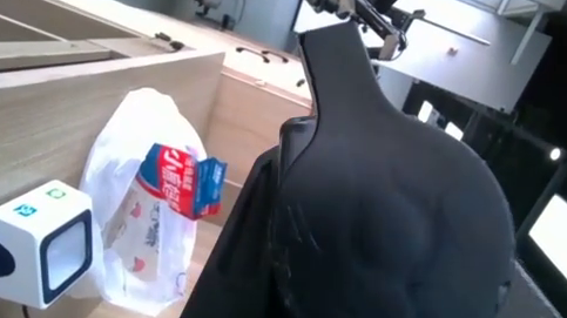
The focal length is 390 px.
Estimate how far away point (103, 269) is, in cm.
58.6
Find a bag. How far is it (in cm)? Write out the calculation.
Location: (143, 234)
Endpoints: (125, 306), (153, 90)
Apparent span = sqrt((153 - 125)**2 + (306 - 90)**2) = 218 px
Actual span ~ 34.3 cm
Distance = focal length * actual span / apparent span = 390 * 34.3 / 218 = 61.4 cm
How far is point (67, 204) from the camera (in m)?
0.436
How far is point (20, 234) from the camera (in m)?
0.388
